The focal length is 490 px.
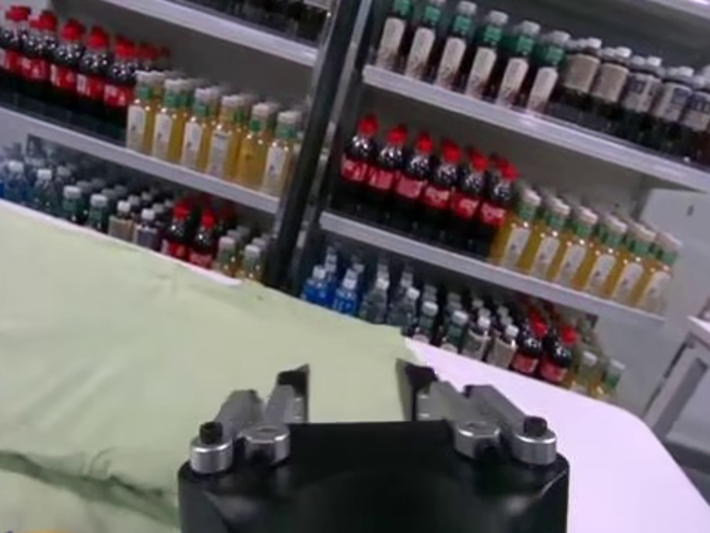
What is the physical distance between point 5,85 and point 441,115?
1144 mm

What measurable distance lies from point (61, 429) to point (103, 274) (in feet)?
0.67

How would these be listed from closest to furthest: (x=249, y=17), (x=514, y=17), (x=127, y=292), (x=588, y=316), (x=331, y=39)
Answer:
(x=127, y=292)
(x=331, y=39)
(x=249, y=17)
(x=514, y=17)
(x=588, y=316)

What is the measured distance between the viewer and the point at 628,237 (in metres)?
1.19

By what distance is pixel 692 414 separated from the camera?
194.0 cm

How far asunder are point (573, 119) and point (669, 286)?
0.46m

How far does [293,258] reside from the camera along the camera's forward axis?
1187 mm

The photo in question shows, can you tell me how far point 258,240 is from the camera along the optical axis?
1337 mm

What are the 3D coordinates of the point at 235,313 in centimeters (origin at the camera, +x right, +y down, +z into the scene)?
(-11.2, 4.4, 45.9)

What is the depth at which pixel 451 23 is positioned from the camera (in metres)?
1.15

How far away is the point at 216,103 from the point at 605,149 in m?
0.93

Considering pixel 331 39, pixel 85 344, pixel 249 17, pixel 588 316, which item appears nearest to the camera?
pixel 85 344

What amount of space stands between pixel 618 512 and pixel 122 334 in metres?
0.40

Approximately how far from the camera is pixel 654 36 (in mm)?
1315

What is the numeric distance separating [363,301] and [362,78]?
0.53 meters

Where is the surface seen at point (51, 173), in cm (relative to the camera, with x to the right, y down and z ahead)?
(-79.9, -24.4, 127.5)

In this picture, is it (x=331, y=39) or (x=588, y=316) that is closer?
(x=331, y=39)

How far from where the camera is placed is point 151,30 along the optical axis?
1423mm

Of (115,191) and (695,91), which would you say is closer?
(695,91)

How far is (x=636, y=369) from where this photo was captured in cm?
132.7

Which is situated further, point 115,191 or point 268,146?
point 115,191

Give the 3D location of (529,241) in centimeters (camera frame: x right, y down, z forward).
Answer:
(42.3, -5.9, 120.9)

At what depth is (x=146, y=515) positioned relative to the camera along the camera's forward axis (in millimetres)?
242
